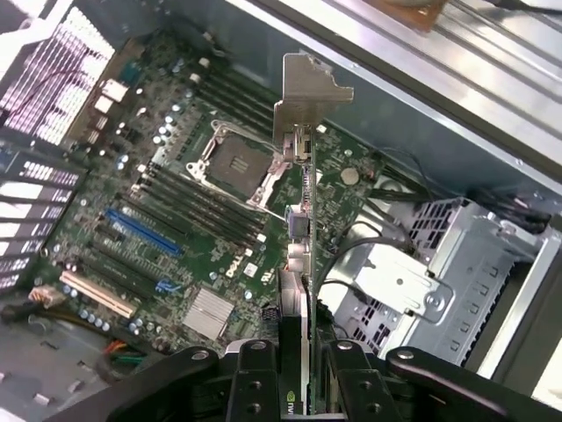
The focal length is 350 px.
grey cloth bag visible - no
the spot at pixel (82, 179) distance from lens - 378 mm
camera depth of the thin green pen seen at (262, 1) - not in the image
